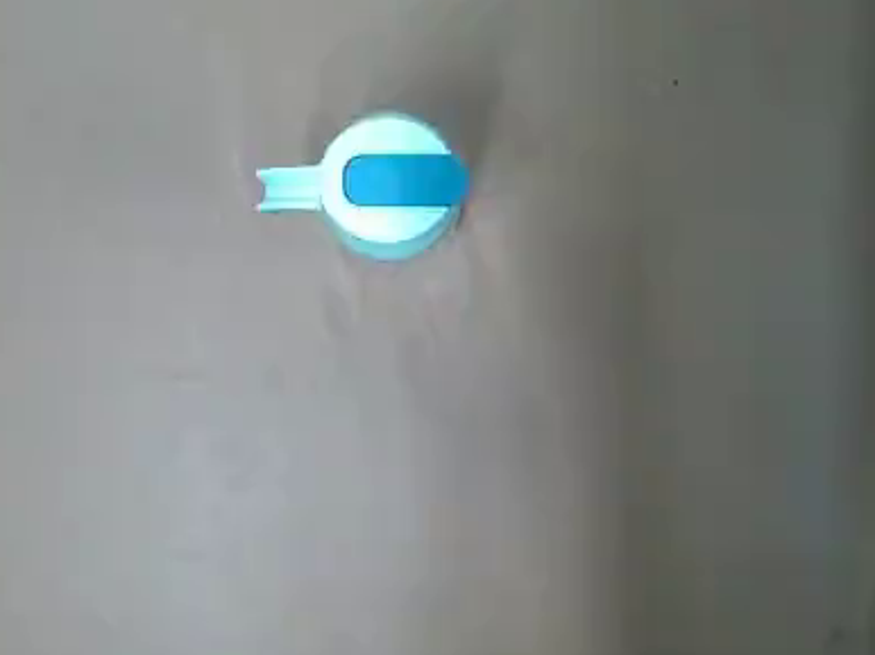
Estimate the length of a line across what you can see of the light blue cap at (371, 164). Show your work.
Actual size ≈ 5.7 cm
Edge pixels: (339, 237), (393, 115)
Size in pixels = √((393 - 339)² + (237 - 115)²) = 133 px
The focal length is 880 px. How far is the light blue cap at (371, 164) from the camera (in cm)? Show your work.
Distance from the camera = focal length · actual size / size in pixels = 880 · 5.7 / 133 = 37.7 cm
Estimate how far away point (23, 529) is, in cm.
62.8
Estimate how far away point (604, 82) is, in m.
0.548
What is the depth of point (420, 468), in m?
0.605
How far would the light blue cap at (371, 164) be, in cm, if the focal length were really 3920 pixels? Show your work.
Distance from the camera = focal length · actual size / size in pixels = 3920 · 5.7 / 133 = 168.0 cm
